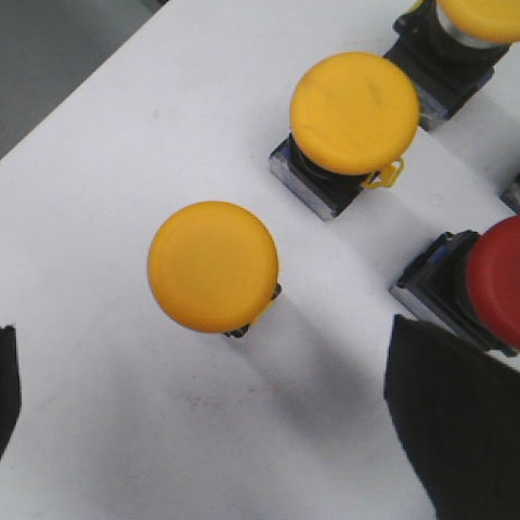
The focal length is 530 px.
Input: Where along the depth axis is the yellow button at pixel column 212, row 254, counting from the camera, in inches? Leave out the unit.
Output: 6.0
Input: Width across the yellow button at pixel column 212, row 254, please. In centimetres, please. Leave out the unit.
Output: 3.7
